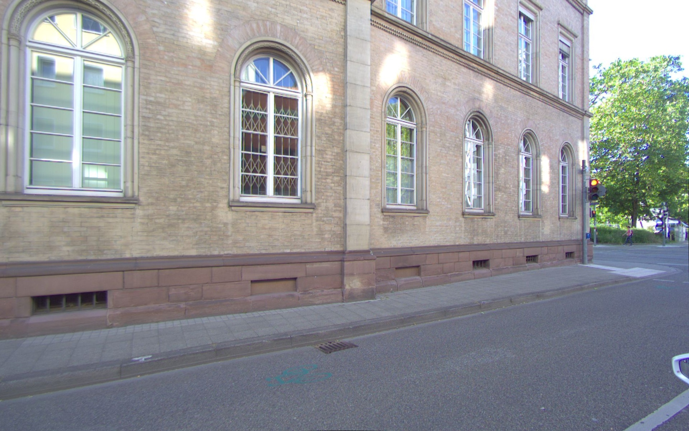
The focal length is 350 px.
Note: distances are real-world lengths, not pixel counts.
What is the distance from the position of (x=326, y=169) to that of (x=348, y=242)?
4.65ft

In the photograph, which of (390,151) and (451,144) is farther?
(451,144)

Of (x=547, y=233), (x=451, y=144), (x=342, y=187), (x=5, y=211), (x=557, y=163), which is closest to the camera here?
(x=5, y=211)

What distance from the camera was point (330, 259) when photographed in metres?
6.71

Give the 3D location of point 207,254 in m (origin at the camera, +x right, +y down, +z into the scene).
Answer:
(-2.27, 0.57, 5.76)

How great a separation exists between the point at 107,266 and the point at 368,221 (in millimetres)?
4725

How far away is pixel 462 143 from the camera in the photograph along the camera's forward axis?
9981 millimetres

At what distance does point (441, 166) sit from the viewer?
9206 millimetres

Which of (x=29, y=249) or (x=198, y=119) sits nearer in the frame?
(x=29, y=249)

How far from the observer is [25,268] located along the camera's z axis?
15.3 ft

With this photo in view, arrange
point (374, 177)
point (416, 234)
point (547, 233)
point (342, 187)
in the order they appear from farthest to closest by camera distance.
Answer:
point (547, 233) > point (416, 234) > point (374, 177) > point (342, 187)

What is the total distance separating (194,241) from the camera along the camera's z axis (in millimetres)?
5721

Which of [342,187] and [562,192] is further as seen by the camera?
[562,192]

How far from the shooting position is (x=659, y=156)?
32.2 meters

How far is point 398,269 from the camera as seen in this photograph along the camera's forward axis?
821 centimetres

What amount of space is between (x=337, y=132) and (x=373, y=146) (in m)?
1.07

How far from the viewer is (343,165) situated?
6.91 meters

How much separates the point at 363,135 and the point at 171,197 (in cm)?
370

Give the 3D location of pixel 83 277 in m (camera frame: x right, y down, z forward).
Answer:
(-3.68, 0.80, 4.92)

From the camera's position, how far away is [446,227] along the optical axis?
9.31 metres

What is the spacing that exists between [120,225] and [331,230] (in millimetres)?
3445

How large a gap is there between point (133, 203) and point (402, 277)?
5.55 metres

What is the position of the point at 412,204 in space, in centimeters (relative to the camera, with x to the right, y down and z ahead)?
(164, -33, 882)
